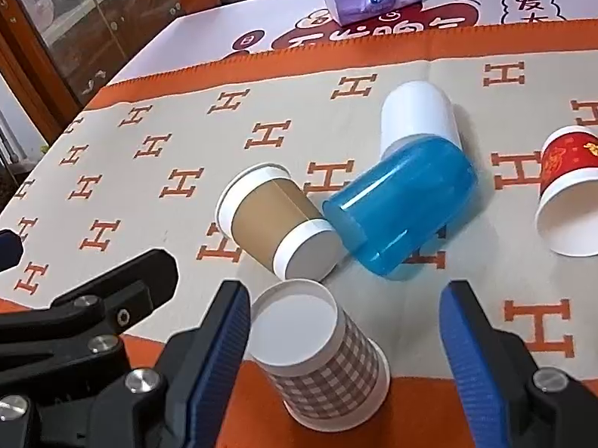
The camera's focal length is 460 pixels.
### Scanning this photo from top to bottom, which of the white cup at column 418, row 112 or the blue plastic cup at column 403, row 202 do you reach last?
the blue plastic cup

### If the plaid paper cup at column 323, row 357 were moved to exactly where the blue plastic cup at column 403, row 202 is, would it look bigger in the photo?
no

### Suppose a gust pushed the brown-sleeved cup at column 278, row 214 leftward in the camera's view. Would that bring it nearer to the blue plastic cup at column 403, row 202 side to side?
no

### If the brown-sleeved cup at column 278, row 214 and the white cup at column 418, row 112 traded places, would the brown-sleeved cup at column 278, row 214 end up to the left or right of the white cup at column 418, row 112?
right

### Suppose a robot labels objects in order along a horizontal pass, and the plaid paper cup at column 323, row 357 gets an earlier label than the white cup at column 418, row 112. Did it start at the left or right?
left

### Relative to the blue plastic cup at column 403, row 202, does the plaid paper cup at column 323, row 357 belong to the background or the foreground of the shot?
the foreground

